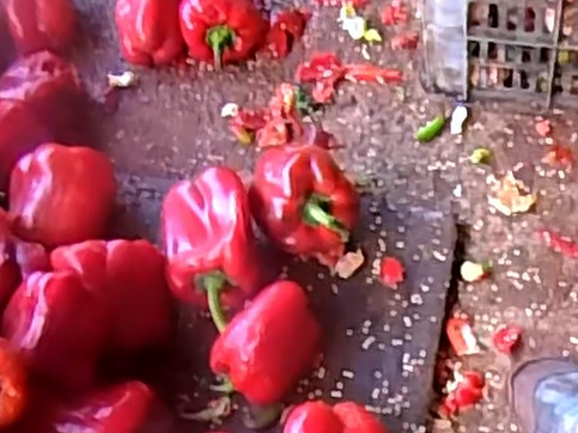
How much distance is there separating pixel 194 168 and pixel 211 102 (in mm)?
90

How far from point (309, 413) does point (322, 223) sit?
0.167 metres

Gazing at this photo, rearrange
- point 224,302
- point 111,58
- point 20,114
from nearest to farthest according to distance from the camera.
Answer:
point 224,302
point 20,114
point 111,58

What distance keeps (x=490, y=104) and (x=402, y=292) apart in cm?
23.8

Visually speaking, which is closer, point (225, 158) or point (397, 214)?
point (397, 214)

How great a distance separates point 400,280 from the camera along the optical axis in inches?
30.04

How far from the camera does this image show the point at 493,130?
0.861m

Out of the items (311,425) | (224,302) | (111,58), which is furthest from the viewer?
(111,58)

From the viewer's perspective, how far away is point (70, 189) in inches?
30.74

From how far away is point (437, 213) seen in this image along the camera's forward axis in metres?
0.812

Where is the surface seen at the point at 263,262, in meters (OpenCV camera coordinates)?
(-0.022, 0.041, 0.782)

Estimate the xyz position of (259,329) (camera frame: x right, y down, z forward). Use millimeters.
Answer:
(-23, 89, 687)

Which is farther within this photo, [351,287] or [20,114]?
[20,114]

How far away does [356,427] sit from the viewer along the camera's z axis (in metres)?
0.647

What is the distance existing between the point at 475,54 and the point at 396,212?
0.563 ft

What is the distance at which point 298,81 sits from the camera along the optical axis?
938mm

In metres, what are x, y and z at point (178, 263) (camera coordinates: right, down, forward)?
(-0.092, 0.040, 0.736)

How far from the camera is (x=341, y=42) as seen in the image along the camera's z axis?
3.159ft

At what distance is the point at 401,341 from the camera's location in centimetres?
73.1

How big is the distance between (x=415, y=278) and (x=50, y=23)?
1.797 feet

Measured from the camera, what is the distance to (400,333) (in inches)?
28.94

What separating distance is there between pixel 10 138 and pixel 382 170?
36.6cm

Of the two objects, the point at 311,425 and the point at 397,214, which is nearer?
the point at 311,425
